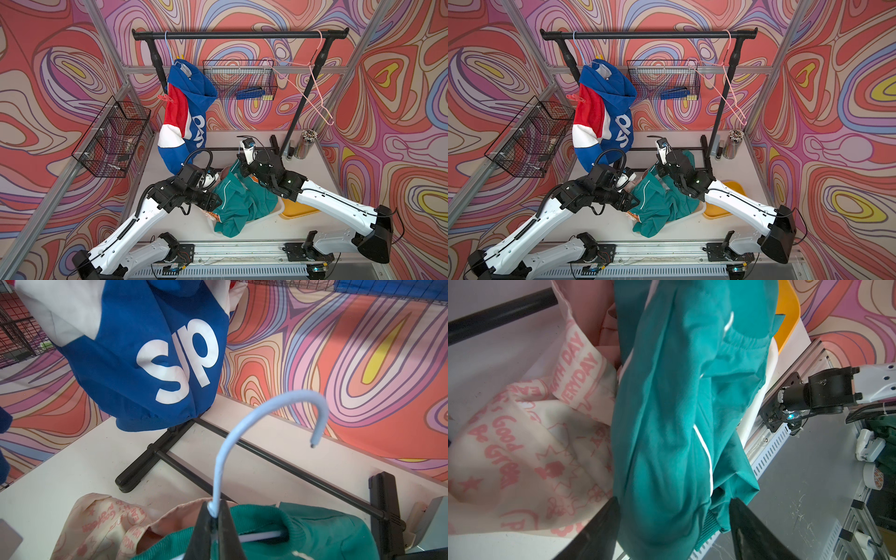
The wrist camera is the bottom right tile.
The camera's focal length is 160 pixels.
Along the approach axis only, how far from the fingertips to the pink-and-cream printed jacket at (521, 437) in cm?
Roughly 2.9 centimeters.
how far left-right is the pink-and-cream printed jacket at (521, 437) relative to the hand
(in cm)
10.5 centimeters to the left.
